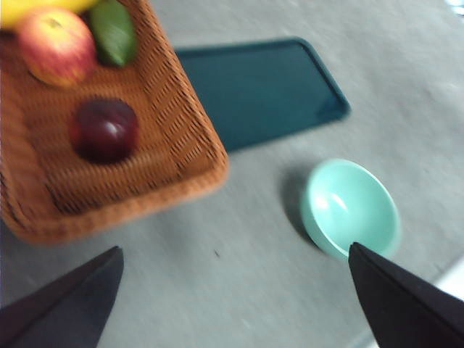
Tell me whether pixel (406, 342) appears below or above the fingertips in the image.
below
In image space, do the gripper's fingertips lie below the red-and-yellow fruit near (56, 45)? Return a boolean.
true
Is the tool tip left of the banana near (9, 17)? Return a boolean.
false
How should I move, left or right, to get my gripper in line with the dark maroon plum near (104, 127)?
left
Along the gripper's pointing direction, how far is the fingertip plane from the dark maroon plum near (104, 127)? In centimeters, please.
19.0
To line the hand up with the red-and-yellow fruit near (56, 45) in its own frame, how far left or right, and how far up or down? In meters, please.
0.171 to the left, then 0.076 up
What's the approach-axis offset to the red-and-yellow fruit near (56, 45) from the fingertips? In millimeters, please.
229
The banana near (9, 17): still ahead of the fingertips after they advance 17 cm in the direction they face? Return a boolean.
true
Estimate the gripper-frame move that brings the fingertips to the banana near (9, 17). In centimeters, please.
22.4 to the left, then 10.3 up, then 24.8 forward
